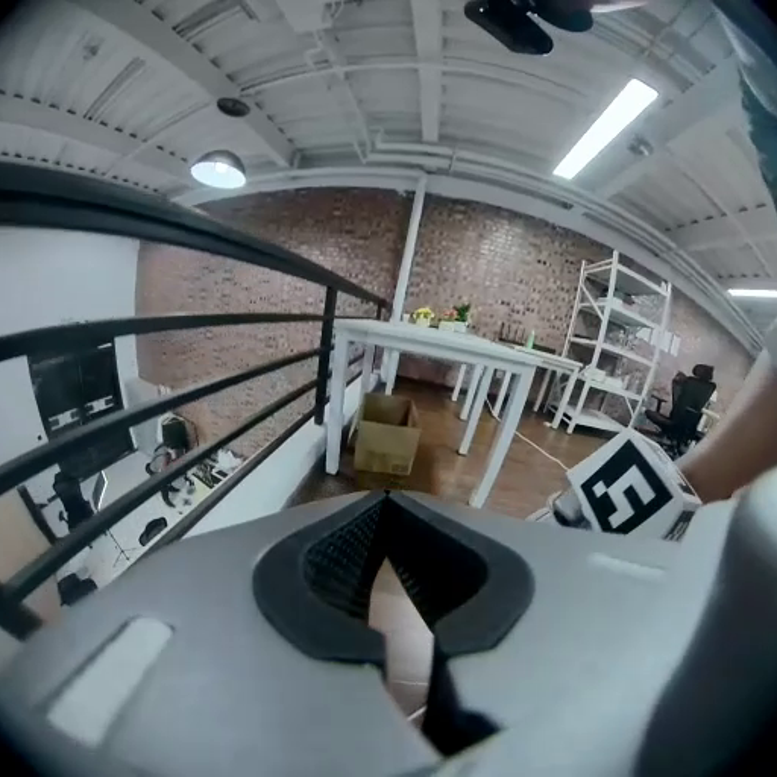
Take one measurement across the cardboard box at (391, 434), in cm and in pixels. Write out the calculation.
Real span ≈ 29.0 cm
Edges: (357, 430), (419, 438)
Span in pixels = √((419 − 357)² + (438 − 430)²) = 63 px
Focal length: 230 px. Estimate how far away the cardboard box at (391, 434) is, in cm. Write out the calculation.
Distance = focal length × real span ÷ span in pixels = 230 × 29.0 ÷ 63 = 105.9 cm
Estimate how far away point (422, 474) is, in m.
1.180
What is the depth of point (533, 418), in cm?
227.2
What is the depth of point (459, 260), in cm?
225.5
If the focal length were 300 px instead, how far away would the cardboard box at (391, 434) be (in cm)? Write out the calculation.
Distance = focal length × real span ÷ span in pixels = 300 × 29.0 ÷ 63 = 138.1 cm
